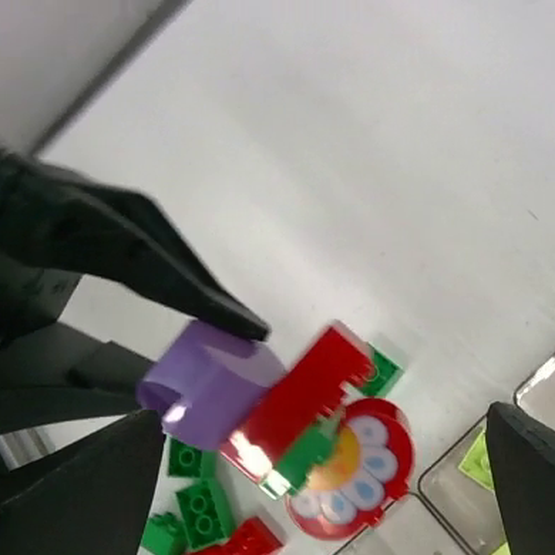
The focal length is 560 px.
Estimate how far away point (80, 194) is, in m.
0.156
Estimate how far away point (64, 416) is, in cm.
19.5
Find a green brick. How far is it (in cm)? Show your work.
Position in the image: (205, 511)
Edges: (193, 483), (214, 542)
Size in pixels = sqrt((214 - 193)^2 + (542 - 483)^2) = 63 px
Physical size: about 4.7 cm
Depth = focal length * physical size / size in pixels = 560 * 4.7 / 63 = 41.8 cm
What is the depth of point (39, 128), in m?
0.642
